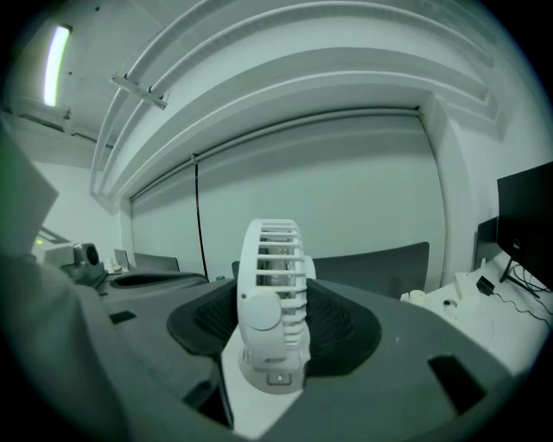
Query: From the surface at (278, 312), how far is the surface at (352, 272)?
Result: about 44 centimetres
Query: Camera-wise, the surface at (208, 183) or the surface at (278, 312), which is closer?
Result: the surface at (278, 312)
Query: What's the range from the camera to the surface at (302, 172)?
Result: about 72 centimetres
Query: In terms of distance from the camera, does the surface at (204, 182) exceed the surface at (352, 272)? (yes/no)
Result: yes
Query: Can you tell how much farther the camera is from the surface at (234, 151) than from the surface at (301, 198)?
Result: about 13 centimetres
